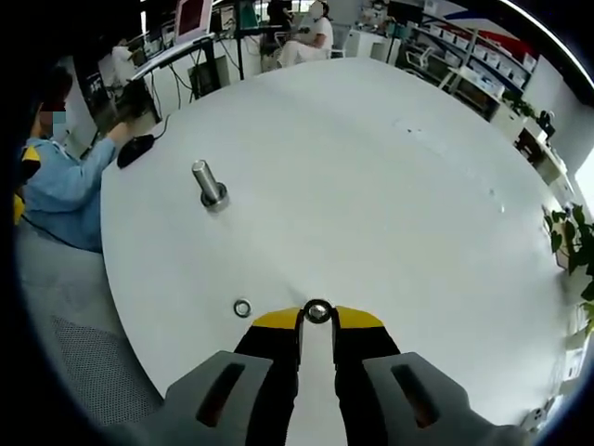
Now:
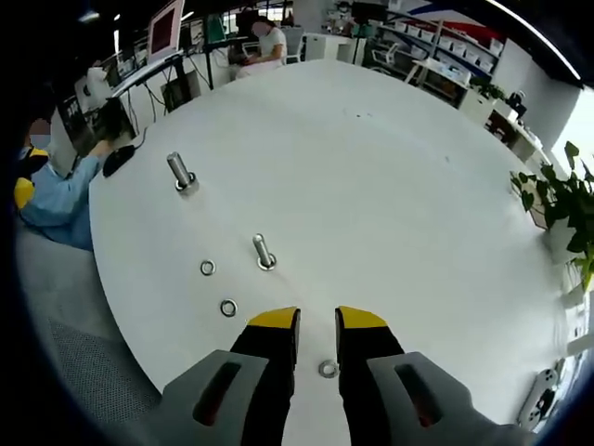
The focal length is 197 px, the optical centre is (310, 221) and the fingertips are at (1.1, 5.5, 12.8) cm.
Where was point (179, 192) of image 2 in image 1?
[205, 205]
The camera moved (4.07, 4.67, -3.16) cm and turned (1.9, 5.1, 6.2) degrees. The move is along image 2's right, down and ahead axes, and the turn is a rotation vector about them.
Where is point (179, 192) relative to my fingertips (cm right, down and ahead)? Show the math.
In image 1: (205, 205)
Lens distortion: too large to triangulate
Estimated depth ≈ 23.8 cm
Right of the camera ≈ -19.1 cm
Down from the camera ≈ -4.2 cm
From the fingertips = (right, down, depth) - fingertips = (-19.1, -4.2, 23.8) - (1.1, 5.5, 12.8) = (-20.2, -9.7, 11.0) cm
Between the fingers? no
